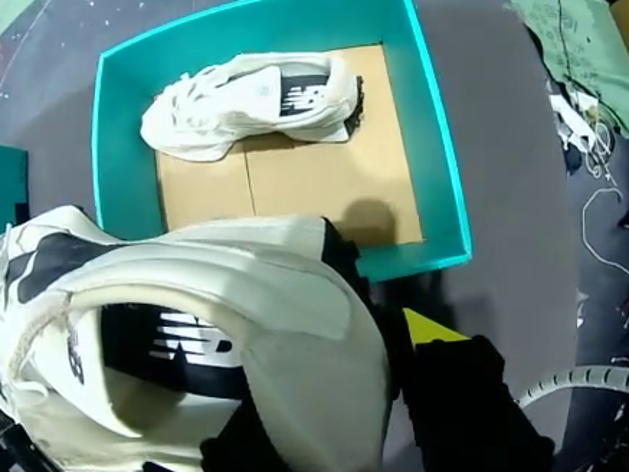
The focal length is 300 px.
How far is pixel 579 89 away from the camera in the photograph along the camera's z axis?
1033 millimetres

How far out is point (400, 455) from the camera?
1.399 ft

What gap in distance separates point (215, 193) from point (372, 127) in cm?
22.8

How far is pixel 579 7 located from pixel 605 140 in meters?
0.99

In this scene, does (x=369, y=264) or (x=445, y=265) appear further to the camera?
(x=369, y=264)

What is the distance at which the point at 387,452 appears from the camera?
42.8 centimetres

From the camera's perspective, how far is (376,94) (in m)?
0.37

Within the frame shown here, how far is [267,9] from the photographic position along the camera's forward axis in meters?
0.26

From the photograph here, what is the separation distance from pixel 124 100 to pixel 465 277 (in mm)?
528

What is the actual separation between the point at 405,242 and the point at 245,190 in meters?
0.22

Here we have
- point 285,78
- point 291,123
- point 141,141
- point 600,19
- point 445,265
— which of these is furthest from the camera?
point 600,19

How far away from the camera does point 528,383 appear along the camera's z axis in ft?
1.32

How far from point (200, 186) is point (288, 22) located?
23.9 centimetres

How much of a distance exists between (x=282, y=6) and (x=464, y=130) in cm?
29.5

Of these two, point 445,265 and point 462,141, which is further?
point 462,141

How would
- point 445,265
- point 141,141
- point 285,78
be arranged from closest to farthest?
point 445,265 → point 285,78 → point 141,141

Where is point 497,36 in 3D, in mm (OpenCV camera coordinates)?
(286, -326, 353)

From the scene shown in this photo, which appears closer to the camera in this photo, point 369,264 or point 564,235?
point 369,264

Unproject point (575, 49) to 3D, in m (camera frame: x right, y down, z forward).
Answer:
(1.447, -1.057, 1.014)

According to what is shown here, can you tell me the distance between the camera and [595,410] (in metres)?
1.11

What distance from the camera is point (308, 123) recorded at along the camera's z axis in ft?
0.98

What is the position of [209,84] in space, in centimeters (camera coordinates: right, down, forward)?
(-12.7, -16.5, 30.4)

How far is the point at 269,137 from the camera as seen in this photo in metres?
0.39
